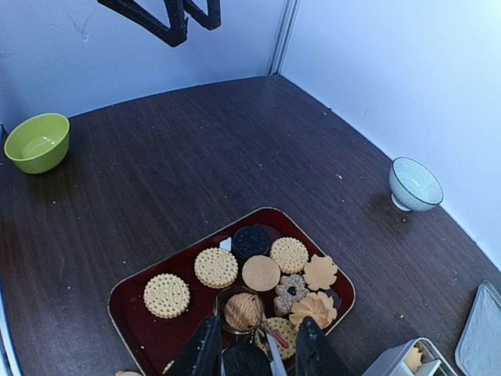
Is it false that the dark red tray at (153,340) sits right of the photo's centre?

yes

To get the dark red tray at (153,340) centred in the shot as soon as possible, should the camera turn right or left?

left

